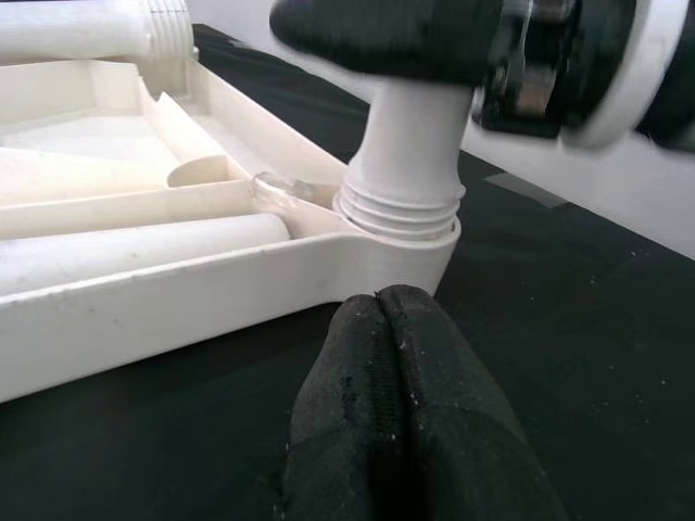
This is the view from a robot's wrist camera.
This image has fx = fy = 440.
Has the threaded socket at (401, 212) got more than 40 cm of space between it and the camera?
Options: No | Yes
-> No
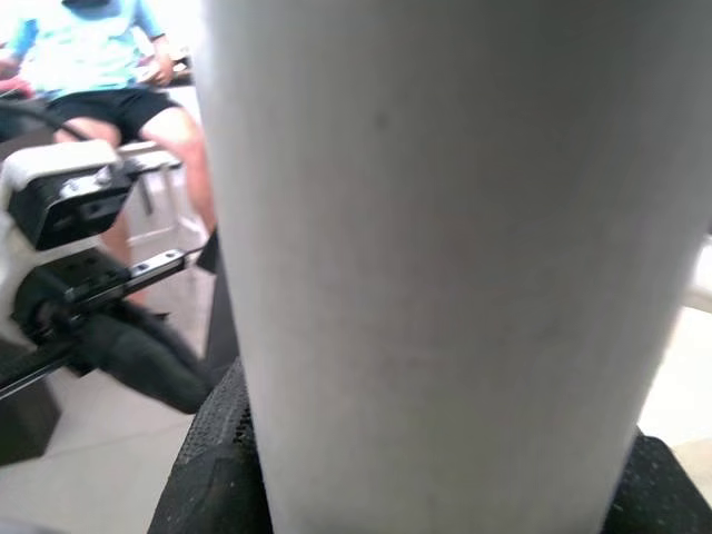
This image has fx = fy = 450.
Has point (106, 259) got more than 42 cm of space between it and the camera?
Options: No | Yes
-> No
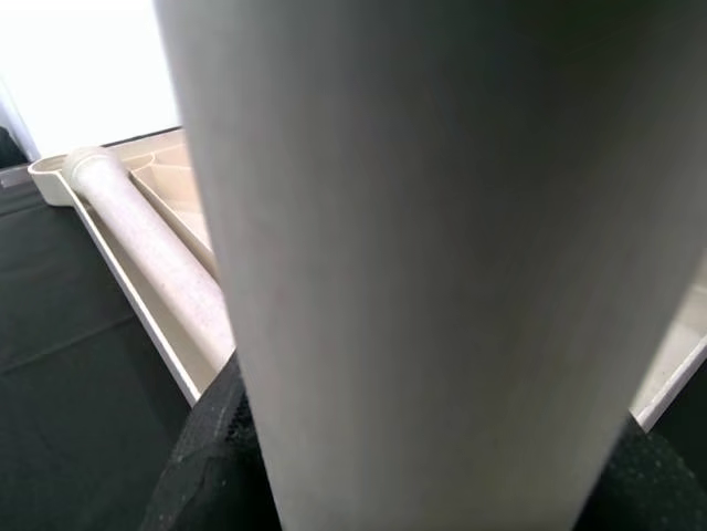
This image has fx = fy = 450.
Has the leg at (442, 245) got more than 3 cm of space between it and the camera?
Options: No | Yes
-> Yes
